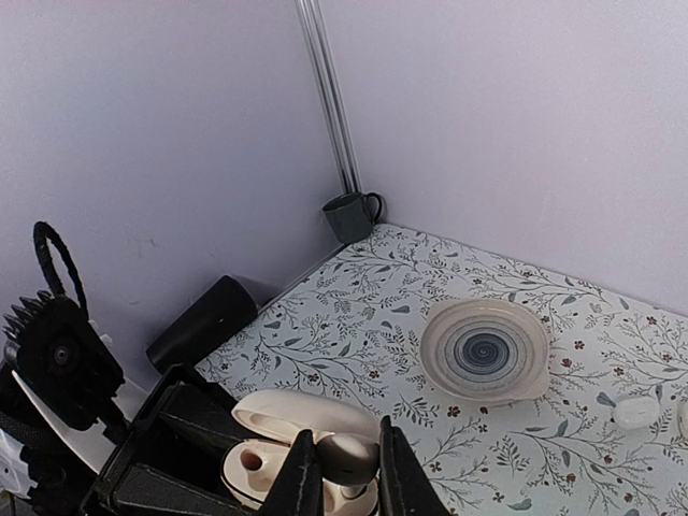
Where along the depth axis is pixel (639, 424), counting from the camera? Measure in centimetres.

31 centimetres.

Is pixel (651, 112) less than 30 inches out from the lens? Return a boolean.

True

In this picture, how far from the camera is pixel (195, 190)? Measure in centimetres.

59 centimetres.

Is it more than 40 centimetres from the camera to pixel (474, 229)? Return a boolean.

True

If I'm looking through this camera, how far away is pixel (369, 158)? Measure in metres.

0.77 metres.

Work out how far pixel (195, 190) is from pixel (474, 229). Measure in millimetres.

516 millimetres.

